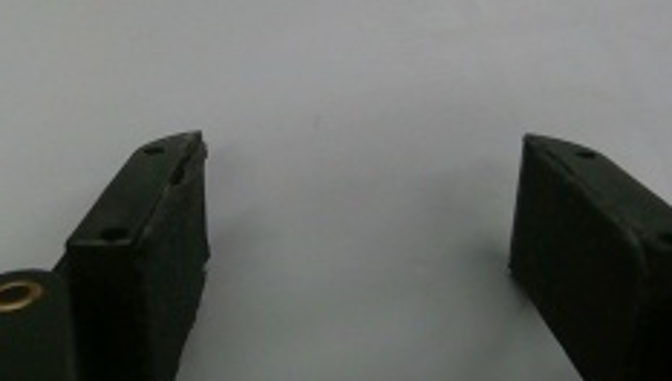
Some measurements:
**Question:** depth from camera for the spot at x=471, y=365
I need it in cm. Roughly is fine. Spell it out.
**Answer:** Eleven centimetres

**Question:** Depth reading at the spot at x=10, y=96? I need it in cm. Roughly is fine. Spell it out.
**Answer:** Thirteen centimetres

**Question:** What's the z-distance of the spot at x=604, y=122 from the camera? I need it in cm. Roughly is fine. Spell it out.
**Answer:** Thirteen centimetres

